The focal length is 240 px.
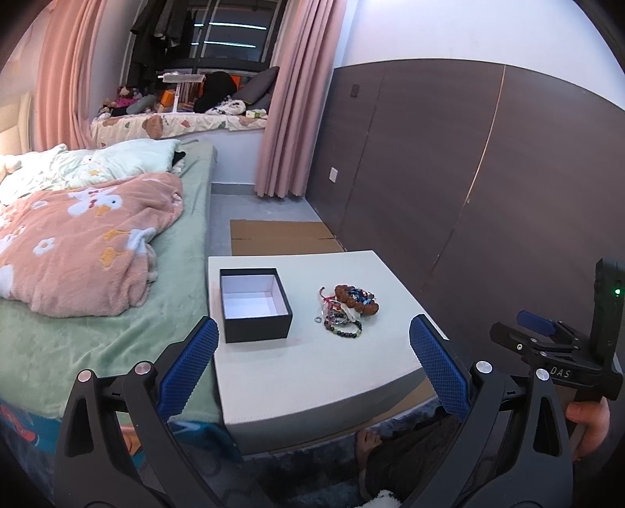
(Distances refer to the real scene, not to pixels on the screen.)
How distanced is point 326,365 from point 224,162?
1.812m

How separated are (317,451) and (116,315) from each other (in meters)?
0.639

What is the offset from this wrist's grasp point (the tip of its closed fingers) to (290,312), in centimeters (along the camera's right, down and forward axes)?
(-3.3, 6.0, 22.6)

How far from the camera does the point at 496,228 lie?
61.4 cm

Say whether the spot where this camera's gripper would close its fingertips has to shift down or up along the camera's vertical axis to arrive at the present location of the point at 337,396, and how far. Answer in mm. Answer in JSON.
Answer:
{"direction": "down", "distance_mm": 179}

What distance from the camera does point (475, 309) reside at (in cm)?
68.5

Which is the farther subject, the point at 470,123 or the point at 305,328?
the point at 470,123

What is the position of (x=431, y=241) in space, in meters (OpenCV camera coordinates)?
(0.484, -0.037, 0.889)

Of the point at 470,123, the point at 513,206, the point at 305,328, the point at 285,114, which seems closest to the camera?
the point at 305,328

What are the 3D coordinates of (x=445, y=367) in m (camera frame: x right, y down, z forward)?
(0.052, 0.045, 0.075)

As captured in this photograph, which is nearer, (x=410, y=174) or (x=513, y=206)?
(x=513, y=206)

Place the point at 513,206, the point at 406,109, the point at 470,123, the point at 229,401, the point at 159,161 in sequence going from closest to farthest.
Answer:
the point at 229,401, the point at 513,206, the point at 470,123, the point at 159,161, the point at 406,109

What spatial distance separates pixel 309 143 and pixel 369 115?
2.174ft

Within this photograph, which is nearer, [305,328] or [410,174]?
[305,328]

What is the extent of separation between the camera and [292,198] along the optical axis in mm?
2095

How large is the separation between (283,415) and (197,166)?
113.2cm

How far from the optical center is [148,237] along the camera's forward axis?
447 millimetres

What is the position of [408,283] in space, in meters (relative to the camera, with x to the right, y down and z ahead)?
(0.431, 0.146, 1.007)

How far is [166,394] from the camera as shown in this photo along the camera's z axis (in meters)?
0.061

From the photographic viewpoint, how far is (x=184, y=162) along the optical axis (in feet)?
3.358

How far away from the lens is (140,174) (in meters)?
0.703

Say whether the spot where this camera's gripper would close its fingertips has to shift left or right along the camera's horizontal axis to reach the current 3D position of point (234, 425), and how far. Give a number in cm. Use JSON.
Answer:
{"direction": "left", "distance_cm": 10.2}

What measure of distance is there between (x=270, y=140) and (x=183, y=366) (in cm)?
178.6

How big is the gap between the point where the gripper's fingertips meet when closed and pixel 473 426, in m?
0.101

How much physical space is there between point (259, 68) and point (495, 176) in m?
2.633

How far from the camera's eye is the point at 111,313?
0.989ft

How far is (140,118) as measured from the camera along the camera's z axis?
1275 millimetres
